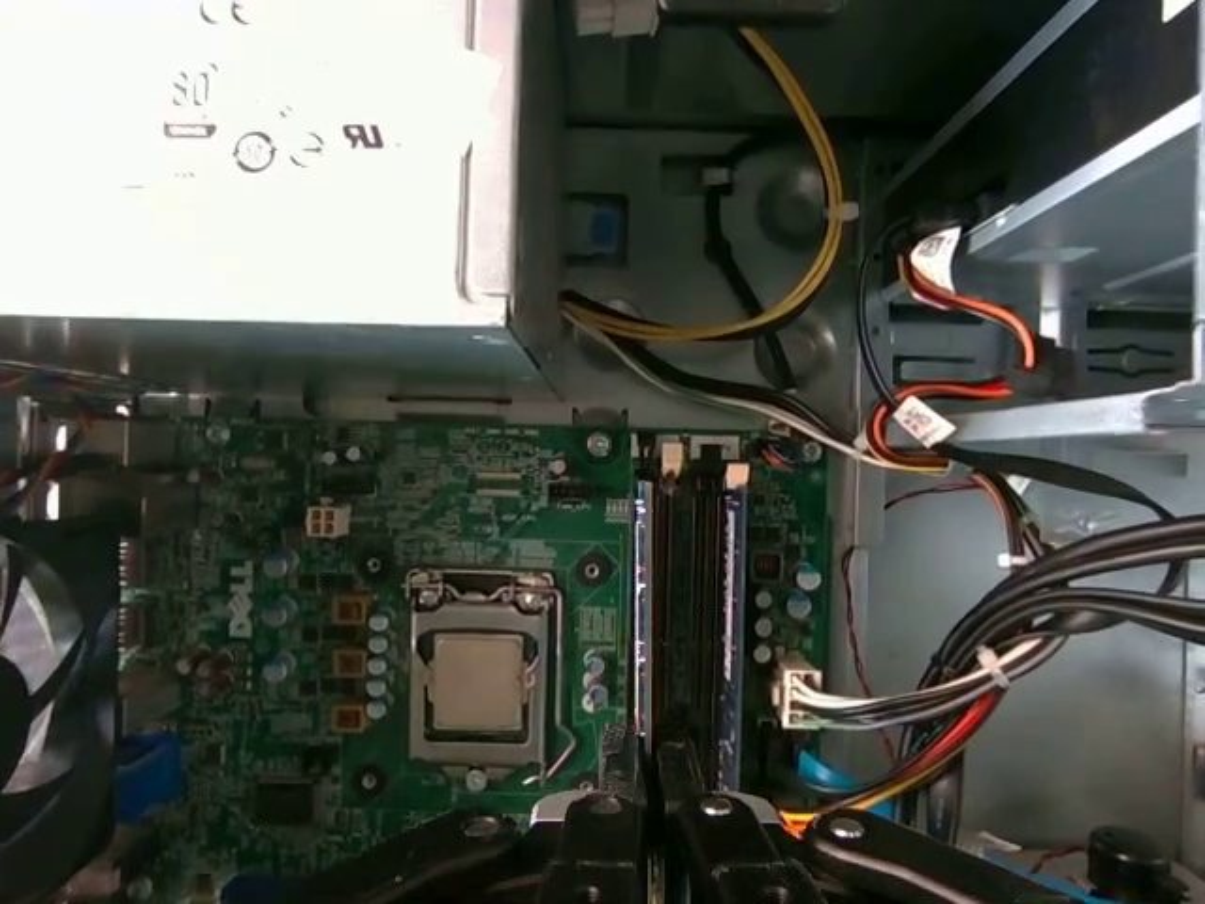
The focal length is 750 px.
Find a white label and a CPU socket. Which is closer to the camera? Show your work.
White label: at (914, 415), depth ≈ 18.9 cm
CPU socket: at (482, 626), depth ≈ 25.1 cm
Compare the depths: 18.9 < 25.1
Answer: white label
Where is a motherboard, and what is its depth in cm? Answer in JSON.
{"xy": [383, 607], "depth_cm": 25.4}
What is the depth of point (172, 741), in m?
0.253
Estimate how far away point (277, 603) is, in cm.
25.2
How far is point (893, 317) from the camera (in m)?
0.261
